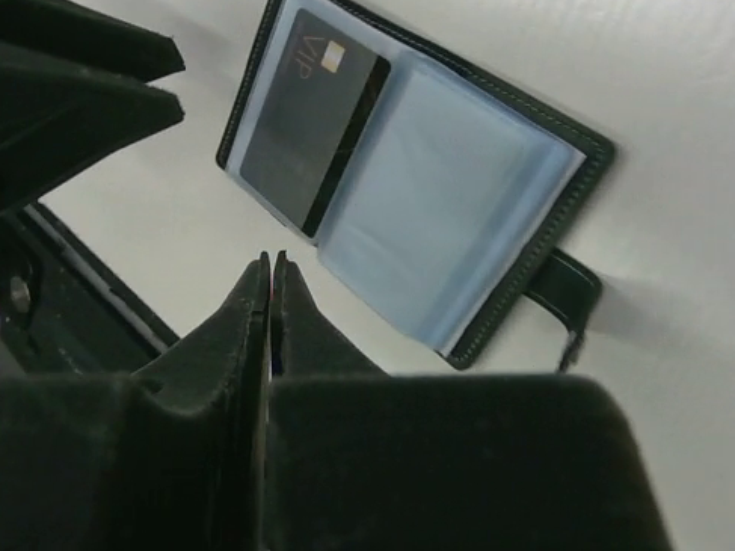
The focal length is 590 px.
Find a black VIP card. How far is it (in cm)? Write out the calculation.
Pixel: (329, 79)
Opposite edges: (270, 201), (346, 36)
Span in pixels = √((346 - 270)² + (201 - 36)²) = 182 px
Actual span ≈ 8.2 cm
Distance = focal length × actual span / span in pixels = 590 × 8.2 / 182 = 26.6 cm
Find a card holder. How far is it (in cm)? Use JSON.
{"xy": [433, 183], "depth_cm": 21.7}
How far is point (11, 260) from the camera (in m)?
0.468
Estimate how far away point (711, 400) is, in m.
0.182
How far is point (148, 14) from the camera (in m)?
0.325
